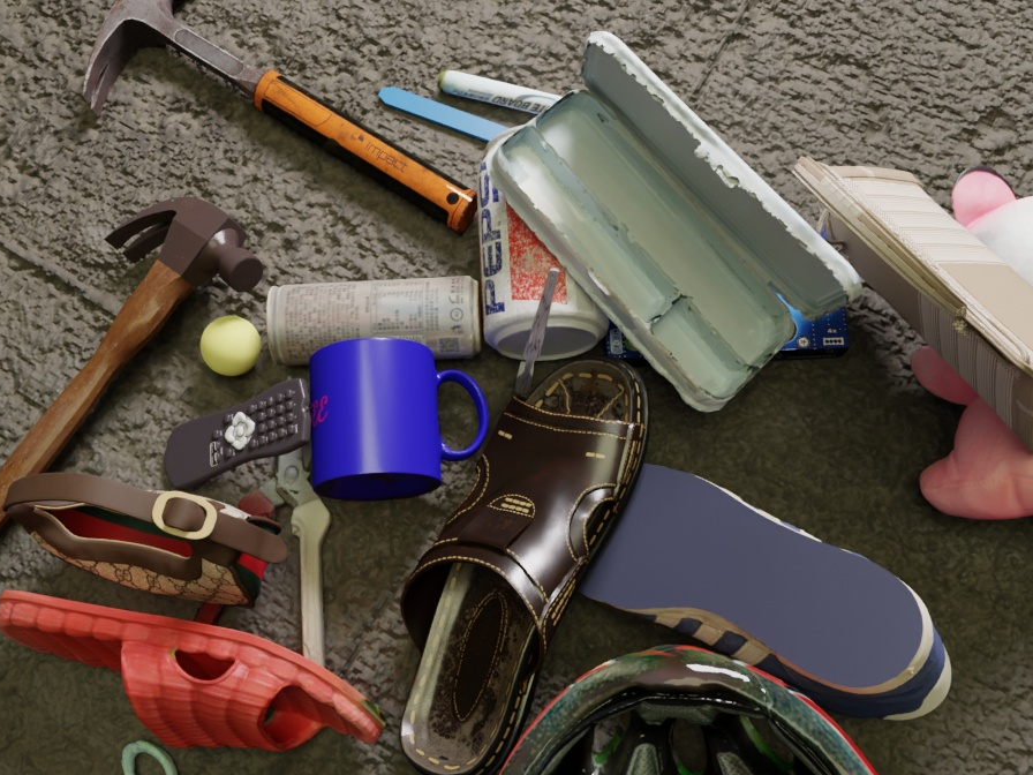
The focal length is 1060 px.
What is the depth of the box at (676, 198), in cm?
59.4
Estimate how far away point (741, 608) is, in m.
0.571
